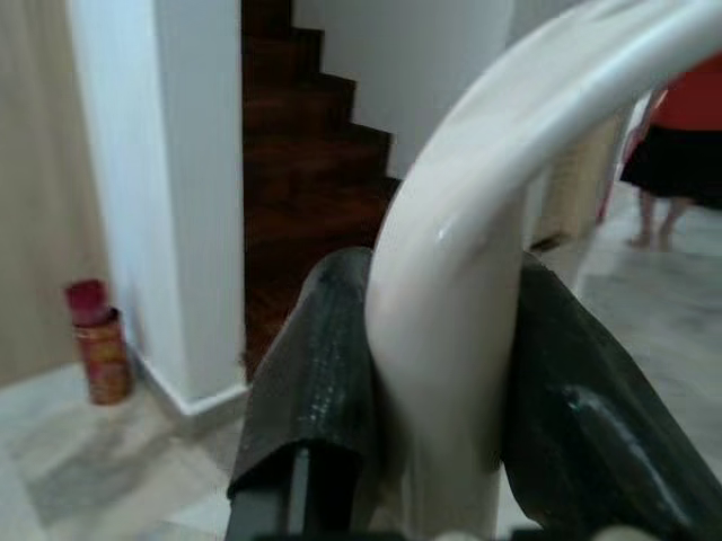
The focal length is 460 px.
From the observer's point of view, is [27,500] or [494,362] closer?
[494,362]

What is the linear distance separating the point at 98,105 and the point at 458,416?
3.772 ft

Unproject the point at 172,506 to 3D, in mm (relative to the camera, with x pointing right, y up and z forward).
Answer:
(-383, -491, 913)

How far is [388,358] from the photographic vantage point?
6.0 cm

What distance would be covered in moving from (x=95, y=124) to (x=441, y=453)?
118.2cm

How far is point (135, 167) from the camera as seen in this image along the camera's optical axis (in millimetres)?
919

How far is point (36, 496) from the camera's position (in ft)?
2.991

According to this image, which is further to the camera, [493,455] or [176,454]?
[176,454]

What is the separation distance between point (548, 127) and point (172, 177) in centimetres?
85.7

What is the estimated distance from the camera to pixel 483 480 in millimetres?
72

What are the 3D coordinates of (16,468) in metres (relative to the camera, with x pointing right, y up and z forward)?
(-0.731, -0.435, 0.964)

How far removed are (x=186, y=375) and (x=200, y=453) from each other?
18.6 cm

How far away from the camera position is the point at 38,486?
3.056ft

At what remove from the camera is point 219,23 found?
80.5 cm

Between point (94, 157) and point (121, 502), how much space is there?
76.1 cm

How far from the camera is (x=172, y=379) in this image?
3.565 ft

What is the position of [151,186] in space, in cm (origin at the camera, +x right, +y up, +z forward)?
(-40.9, 14.7, 88.3)

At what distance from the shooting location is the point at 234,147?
87.0cm

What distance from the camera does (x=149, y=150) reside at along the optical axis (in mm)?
859

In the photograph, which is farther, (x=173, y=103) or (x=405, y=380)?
(x=173, y=103)

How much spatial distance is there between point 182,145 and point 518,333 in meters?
0.869
